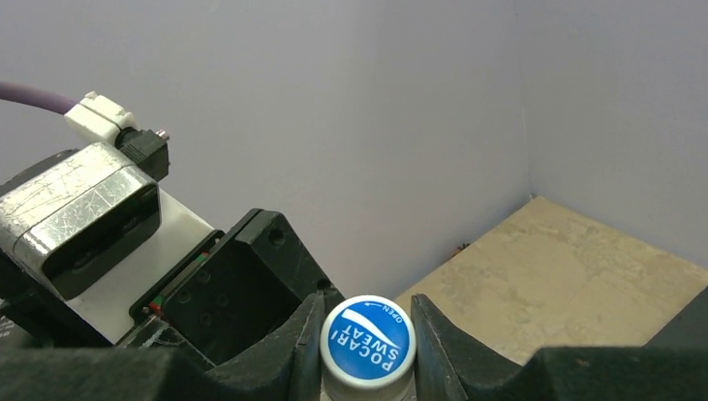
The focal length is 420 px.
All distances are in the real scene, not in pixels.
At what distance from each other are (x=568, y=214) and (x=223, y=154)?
66.8cm

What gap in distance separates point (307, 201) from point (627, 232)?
584 millimetres

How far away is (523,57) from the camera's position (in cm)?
77.1

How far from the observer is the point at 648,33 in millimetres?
562

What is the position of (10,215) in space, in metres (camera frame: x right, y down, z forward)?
(-0.100, 0.004, 0.126)

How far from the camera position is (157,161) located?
6.14 inches

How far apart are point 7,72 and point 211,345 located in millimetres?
472

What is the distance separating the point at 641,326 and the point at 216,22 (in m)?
0.731

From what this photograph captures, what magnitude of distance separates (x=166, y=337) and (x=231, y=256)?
3.8 cm

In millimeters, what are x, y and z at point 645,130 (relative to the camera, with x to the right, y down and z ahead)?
(455, -110, 628)

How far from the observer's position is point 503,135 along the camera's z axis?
32.24 inches

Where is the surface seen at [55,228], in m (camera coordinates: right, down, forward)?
(-0.088, 0.008, 0.128)

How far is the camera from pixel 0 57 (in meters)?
0.456

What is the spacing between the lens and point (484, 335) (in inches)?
26.64

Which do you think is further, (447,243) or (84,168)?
(447,243)

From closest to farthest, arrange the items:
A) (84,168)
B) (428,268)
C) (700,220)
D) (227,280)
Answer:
(84,168)
(227,280)
(700,220)
(428,268)

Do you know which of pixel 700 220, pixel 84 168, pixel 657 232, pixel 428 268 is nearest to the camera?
pixel 84 168

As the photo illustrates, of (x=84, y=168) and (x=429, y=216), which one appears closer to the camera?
(x=84, y=168)

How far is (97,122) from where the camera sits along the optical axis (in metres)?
0.151

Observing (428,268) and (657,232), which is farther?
(428,268)

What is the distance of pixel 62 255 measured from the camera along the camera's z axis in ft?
0.416

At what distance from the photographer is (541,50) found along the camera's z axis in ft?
2.378

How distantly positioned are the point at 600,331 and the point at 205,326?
2.108 feet
